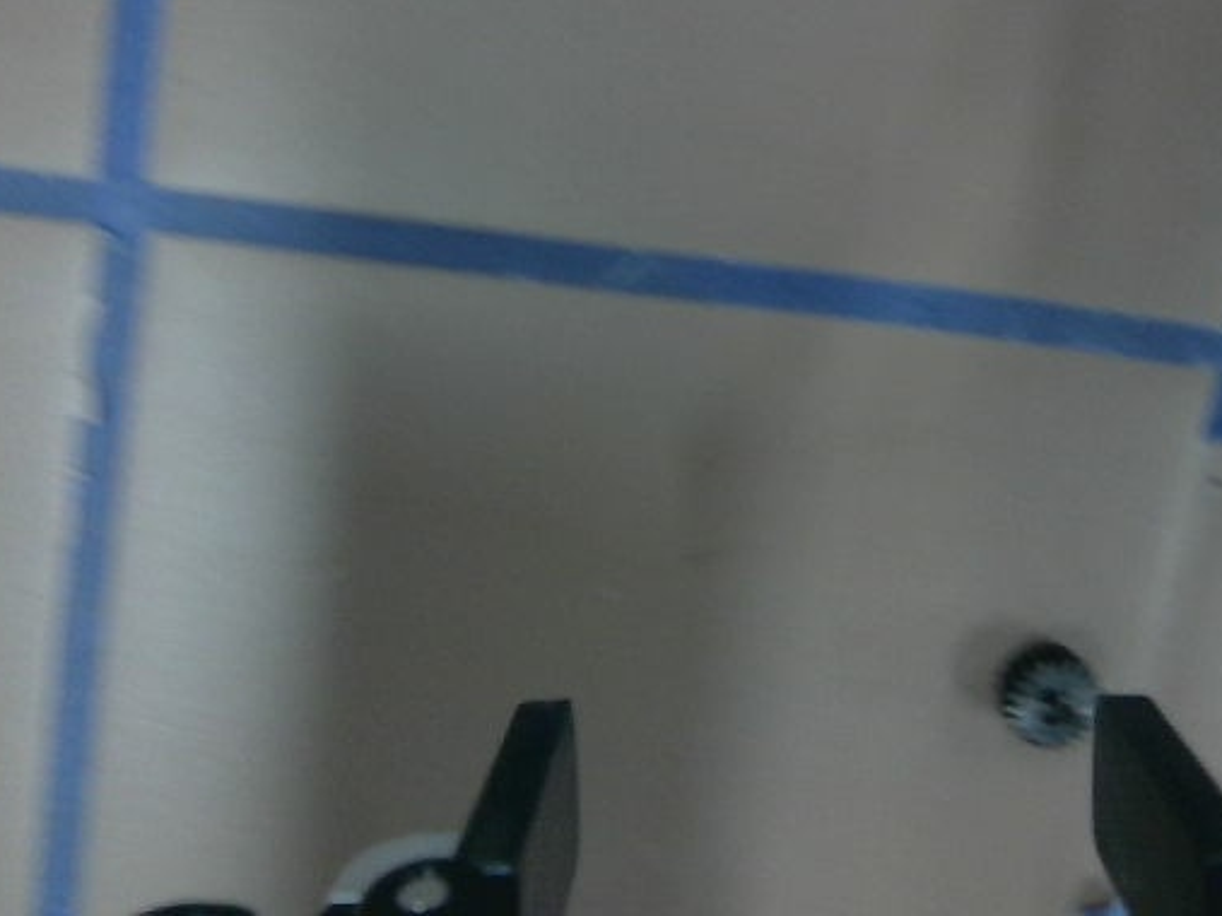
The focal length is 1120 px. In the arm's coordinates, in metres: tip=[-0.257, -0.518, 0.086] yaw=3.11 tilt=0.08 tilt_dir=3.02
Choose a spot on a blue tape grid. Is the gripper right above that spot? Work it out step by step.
Blue tape grid: at (124, 203)
Where the gripper would land: (767, 546)
Gap right in the image ≈ -0.133 m
Gap up in the image ≈ 0.080 m
Image right, in the arm's axes = (cos(yaw), sin(yaw)) = (cos(3.11), sin(3.11)) = (-1.000, 0.032)
Image up, in the arm's axes = (-sin(yaw), cos(yaw)) = (-0.032, -1.000)
Move = gap right × image right + gap up × image up = -0.133 × (-1.000, 0.032) + 0.080 × (-0.032, -1.000) = (0.130, -0.084) m
Target = tip + move = (-0.257, -0.518) + (0.130, -0.084) = (-0.127, -0.602) m
Length of the move = √(0.130² + (-0.084)²) = 0.155 m
Lined up (within 0.02 m)? 0.155 ≥ 0.02, so no
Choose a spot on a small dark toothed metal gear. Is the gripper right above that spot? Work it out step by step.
Small dark toothed metal gear: at (1044, 688)
Where the gripper would land: (767, 546)
Gap right in the image ≈ 0.064 m
Gap up in the image ≈ -0.036 m
Image right, in the arm's axes = (cos(yaw), sin(yaw)) = (cos(3.11), sin(3.11)) = (-1.000, 0.032)
Image up, in the arm's axes = (-sin(yaw), cos(yaw)) = (-0.032, -1.000)
Move = gap right × image right + gap up × image up = 0.064 × (-1.000, 0.032) + (-0.036) × (-0.032, -1.000) = (-0.063, 0.038) m
Target = tip + move = (-0.257, -0.518) + (-0.063, 0.038) = (-0.320, -0.480) m
Length of the move = √((-0.063)² + 0.038²) = 0.074 m
Lined up (within 0.02 m)? 0.074 ≥ 0.02, so no
